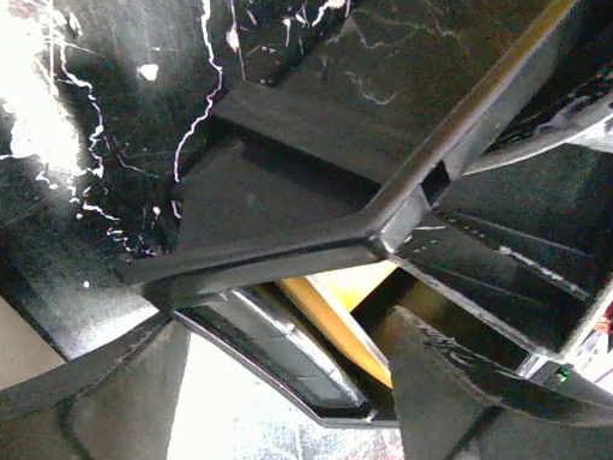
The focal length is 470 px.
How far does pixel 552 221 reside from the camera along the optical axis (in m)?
0.124

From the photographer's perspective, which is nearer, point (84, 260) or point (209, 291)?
point (209, 291)

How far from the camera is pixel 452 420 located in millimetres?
84

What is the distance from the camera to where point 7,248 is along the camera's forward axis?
0.118 meters

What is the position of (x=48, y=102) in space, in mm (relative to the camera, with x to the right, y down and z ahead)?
(-63, -31, 113)

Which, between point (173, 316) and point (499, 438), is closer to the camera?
point (499, 438)

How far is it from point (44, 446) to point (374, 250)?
0.058 meters

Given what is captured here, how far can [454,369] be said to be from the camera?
0.091 metres

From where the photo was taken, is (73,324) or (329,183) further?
(73,324)

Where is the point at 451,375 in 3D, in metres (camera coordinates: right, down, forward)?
(0.027, 0.027, 0.088)

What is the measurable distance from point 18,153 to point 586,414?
0.418ft

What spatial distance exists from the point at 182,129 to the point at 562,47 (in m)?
0.096

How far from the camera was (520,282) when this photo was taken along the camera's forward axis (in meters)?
0.140

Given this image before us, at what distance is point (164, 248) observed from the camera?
0.148 meters

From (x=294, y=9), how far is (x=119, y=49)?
0.182 ft

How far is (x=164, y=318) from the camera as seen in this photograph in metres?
0.122

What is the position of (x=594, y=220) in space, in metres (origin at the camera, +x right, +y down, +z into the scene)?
(0.072, -0.002, 0.118)

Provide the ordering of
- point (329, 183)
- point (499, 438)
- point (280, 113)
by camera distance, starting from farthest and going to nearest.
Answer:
point (280, 113) → point (329, 183) → point (499, 438)

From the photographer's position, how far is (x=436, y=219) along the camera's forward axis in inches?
5.47

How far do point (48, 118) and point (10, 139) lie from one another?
0.010 meters

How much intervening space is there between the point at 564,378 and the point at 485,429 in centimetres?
43.9

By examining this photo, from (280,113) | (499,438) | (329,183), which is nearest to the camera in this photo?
(499,438)

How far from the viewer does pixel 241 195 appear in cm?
11.5
